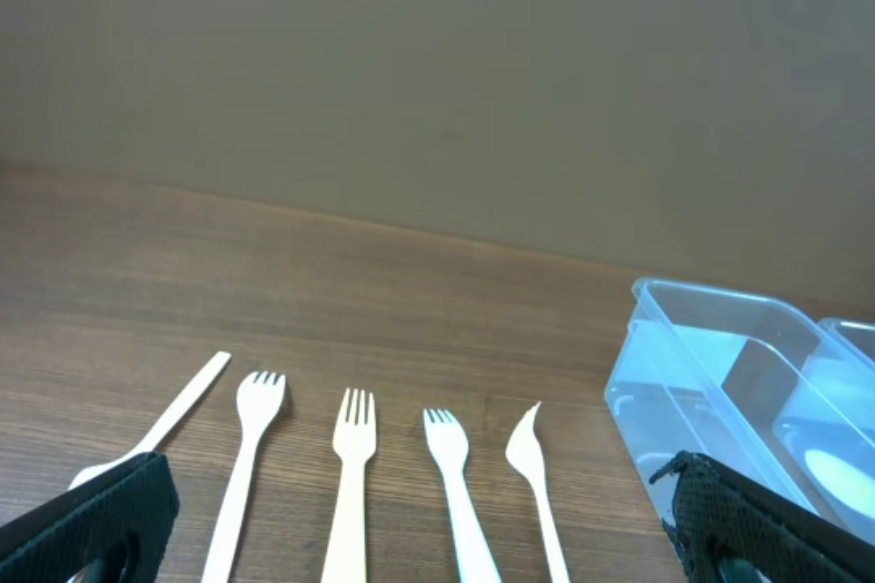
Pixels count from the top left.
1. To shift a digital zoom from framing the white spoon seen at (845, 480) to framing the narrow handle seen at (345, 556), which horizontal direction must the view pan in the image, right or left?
Left
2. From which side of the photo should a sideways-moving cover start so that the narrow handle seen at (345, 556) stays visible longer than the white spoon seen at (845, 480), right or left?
Right
